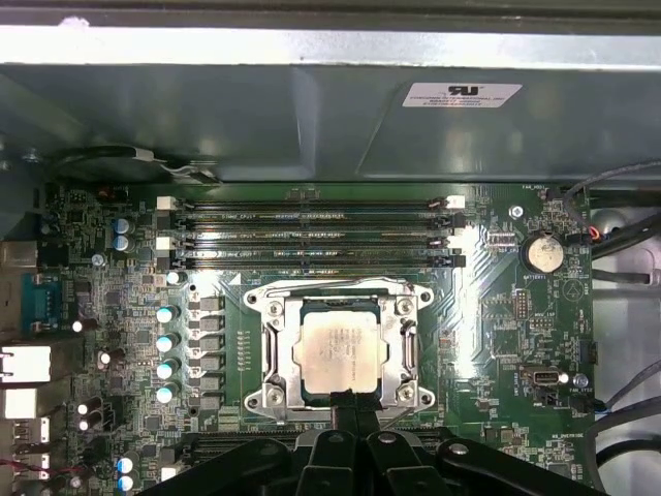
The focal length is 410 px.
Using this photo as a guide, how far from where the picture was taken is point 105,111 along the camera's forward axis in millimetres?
134

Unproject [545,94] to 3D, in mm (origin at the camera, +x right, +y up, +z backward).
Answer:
(62, 46, -116)

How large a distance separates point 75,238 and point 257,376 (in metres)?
0.125

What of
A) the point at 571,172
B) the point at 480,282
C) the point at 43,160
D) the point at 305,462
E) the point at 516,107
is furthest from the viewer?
the point at 480,282

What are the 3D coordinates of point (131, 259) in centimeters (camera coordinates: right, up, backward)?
(-10.8, -0.4, -22.1)

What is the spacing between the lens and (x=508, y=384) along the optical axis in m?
0.228

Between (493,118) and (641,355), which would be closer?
(493,118)

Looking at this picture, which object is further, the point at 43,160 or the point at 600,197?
the point at 600,197

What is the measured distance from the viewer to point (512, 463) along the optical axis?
0.101 metres

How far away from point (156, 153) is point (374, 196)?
0.112 metres

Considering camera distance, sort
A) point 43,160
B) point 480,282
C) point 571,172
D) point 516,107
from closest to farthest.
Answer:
1. point 516,107
2. point 43,160
3. point 571,172
4. point 480,282

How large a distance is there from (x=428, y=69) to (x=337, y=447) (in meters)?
0.092

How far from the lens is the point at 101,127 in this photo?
0.491 ft

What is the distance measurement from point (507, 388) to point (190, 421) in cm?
17.7

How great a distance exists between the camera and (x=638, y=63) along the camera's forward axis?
8.0cm

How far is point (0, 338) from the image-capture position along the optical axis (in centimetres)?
19.4

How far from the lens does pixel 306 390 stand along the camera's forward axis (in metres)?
0.216

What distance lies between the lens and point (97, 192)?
0.211 m

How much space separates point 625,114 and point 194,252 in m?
0.196

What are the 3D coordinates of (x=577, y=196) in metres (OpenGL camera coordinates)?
(0.141, 0.032, -0.231)

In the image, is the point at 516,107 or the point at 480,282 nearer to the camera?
the point at 516,107

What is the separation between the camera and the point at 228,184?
0.737ft

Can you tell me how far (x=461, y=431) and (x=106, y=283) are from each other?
212 millimetres
